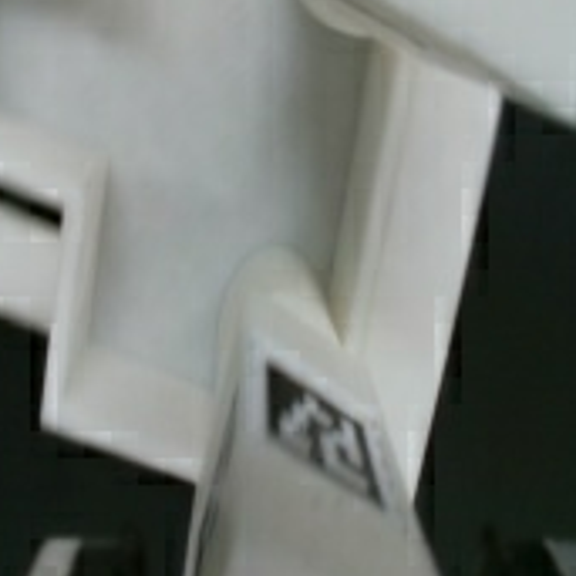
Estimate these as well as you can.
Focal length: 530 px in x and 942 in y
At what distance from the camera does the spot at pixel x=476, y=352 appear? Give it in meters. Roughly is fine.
Its depth is about 0.16 m.

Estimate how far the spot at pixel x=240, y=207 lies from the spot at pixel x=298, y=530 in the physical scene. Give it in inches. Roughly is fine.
About 3 in, straight-line.

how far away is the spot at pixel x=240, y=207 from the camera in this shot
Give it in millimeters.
Approximately 149 mm.

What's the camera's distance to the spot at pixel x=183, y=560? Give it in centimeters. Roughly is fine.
The camera is 17 cm from the spot at pixel x=183, y=560.

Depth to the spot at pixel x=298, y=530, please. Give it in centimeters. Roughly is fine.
Depth: 7 cm.

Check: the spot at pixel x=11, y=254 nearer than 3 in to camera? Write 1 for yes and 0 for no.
0

